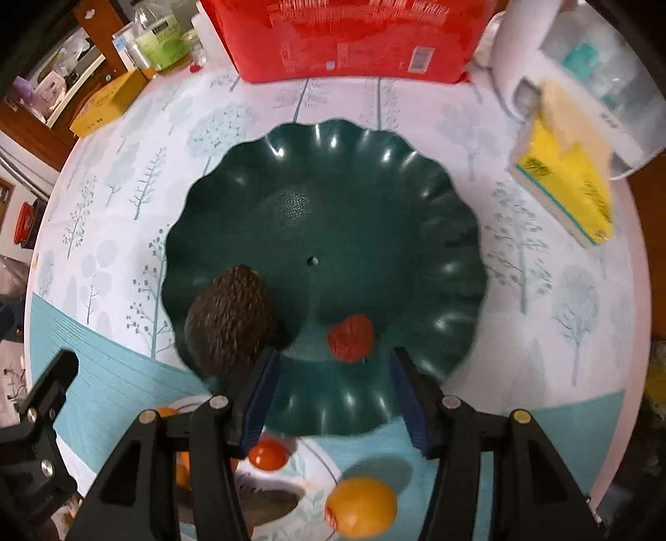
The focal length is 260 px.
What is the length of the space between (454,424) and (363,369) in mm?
110

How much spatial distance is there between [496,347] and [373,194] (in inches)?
6.36

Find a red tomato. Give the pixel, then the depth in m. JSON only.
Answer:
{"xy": [269, 454], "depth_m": 0.150}

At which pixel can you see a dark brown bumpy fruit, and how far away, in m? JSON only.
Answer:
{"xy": [233, 321], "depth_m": 0.132}

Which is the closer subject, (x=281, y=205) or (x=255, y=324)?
(x=255, y=324)

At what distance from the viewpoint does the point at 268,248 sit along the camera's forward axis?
189 mm

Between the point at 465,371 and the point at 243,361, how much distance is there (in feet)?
0.532

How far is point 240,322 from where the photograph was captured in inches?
5.26

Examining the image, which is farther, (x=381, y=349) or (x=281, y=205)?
(x=281, y=205)

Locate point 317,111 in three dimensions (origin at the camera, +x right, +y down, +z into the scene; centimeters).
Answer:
(-1.7, -18.0, 21.7)

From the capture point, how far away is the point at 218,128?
22.0cm

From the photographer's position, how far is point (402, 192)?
0.612 feet

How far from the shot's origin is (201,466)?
47 mm

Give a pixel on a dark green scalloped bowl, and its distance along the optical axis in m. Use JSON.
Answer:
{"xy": [375, 200], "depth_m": 0.191}

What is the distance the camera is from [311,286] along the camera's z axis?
18.3cm

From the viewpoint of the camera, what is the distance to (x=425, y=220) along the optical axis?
181 millimetres

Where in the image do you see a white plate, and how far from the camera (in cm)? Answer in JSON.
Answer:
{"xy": [316, 500], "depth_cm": 16.1}

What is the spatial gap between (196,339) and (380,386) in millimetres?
123

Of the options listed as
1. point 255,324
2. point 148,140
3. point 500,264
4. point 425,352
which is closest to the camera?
point 255,324

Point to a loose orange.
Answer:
(361,506)

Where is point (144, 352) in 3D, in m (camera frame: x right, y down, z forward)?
(-0.179, 0.063, 0.185)

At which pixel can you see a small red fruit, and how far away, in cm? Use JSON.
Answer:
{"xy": [351, 337], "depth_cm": 15.0}

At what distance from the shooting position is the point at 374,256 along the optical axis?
18.4 cm
